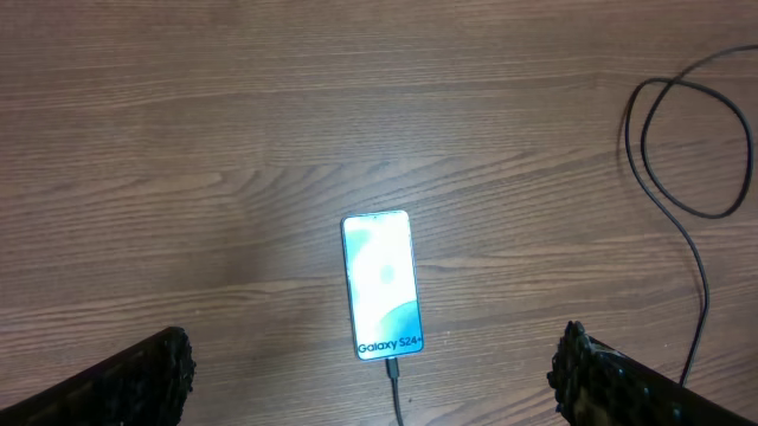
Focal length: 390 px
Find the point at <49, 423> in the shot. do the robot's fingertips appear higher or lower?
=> higher
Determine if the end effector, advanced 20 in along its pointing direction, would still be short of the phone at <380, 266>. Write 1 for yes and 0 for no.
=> 0
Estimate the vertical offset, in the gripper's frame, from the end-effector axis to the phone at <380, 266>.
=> 6.7 in down
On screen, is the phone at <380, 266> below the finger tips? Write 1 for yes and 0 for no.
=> 0
